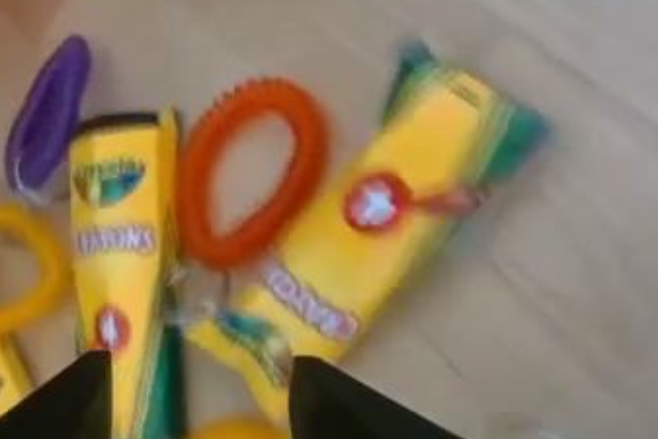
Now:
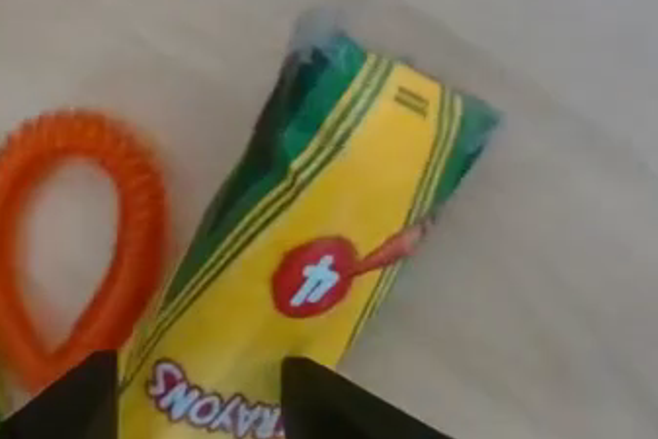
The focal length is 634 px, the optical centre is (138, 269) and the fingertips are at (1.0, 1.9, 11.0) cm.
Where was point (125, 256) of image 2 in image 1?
[286, 187]
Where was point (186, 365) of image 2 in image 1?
[285, 254]
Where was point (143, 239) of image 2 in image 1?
[301, 176]
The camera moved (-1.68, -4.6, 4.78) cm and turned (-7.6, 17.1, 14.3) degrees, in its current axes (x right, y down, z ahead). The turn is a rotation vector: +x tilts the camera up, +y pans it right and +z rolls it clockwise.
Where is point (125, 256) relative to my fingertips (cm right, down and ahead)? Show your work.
In image 1: (286, 187)
Lens distortion: small
Corrected for the turn = (286, 187) rotated by (7.6, -17.1, -14.3) degrees = (62, 91)
Shift in y = 91 − 256 = -165 px
Pixels from centre = 91 − 269 = -178 px
Depth = (focal length × move down − pixels from centre × move ahead) ÷ shift = (634 × (-4.6) − (-178) × 4.78) ÷ (-165) = (-2916.4 − (-850.84)) ÷ (-165) = -2065.56 ÷ (-165) = 12.5 cm
Right of the camera = (x − centre x) × depth ÷ focal length = (125 − 138) × 12.5 ÷ 634 = -0.3 cm
Down from the camera = (y − centre y) × depth ÷ focal length = (256 − 269) × 12.5 ÷ 634 = -0.3 cm
Offset = (right, down, depth) − fingertips = (-0.3, -0.3, 12.5) − (1.0, 1.9, 11.0) = (-1.3, -2.2, 1.5) cm
Is that point where the fingertips would close? no
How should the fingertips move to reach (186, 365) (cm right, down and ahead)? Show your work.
In image 1: (285, 254)
Lens distortion: small
Corrected for the turn = (285, 254) rotated by (7.6, -17.1, -14.3) degrees = (77, 158)
Shift in y = 158 − 365 = -207 px
Pixels from centre = 158 − 269 = -111 px
Depth = (focal length × move down − pixels from centre × move ahead) ÷ shift = (634 × (-4.6) − (-111) × 4.78) ÷ (-207) = (-2916.4 − (-530.58)) ÷ (-207) = -2385.82 ÷ (-207) = 11.5 cm
Right of the camera = (x − centre x) × depth ÷ focal length = (186 − 138) × 11.5 ÷ 634 = 0.9 cm
Down from the camera = (y − centre y) × depth ÷ focal length = (365 − 269) × 11.5 ÷ 634 = 1.7 cm
Offset = (right, down, depth) − fingertips = (0.9, 1.7, 11.5) − (1.0, 1.9, 11.0) = (-0.1, -0.2, 0.5) cm
Is that point where the fingertips would close? maybe
